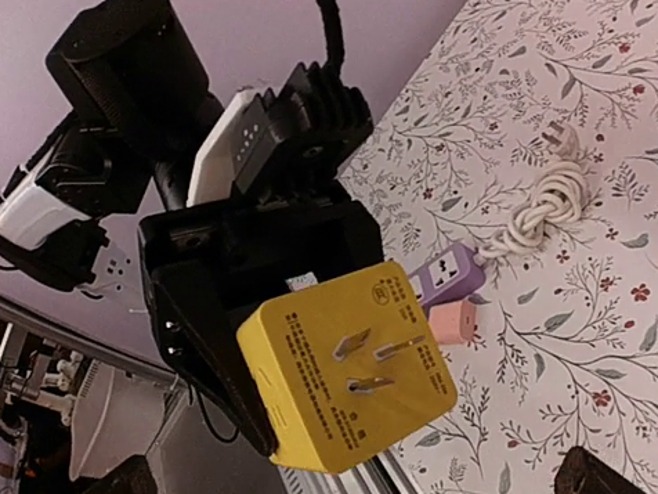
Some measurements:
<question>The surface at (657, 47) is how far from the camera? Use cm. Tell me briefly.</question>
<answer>Estimated at 40.9 cm.</answer>
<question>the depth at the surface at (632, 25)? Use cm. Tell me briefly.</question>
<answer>Estimated at 44.9 cm.</answer>
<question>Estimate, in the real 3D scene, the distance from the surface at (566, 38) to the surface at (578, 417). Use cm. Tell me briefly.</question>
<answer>47.6 cm or so.</answer>
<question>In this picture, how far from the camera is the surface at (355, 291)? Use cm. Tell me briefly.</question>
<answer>16.1 cm.</answer>
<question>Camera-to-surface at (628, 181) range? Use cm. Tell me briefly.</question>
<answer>About 39.2 cm from the camera.</answer>
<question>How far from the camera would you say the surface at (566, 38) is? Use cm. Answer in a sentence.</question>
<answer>I'd estimate 53.2 cm.</answer>
